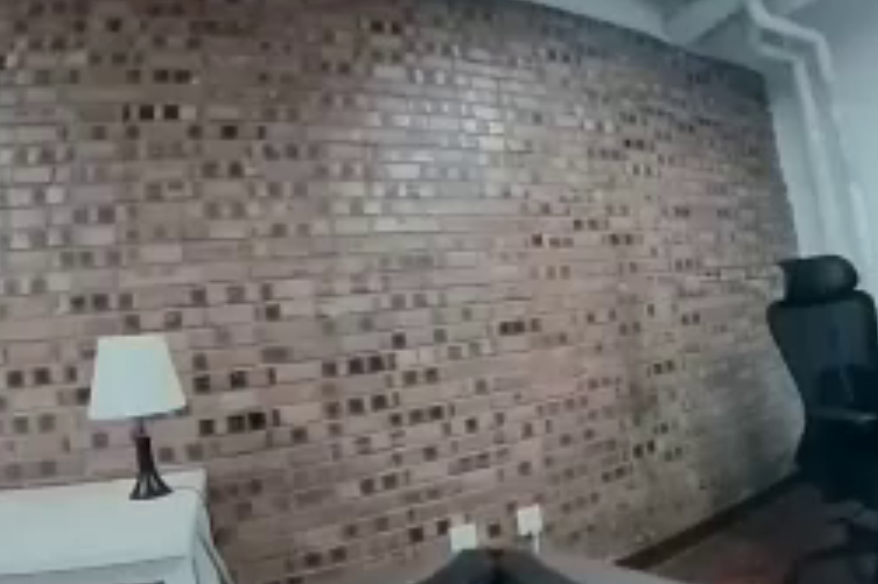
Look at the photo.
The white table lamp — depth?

100.1 cm

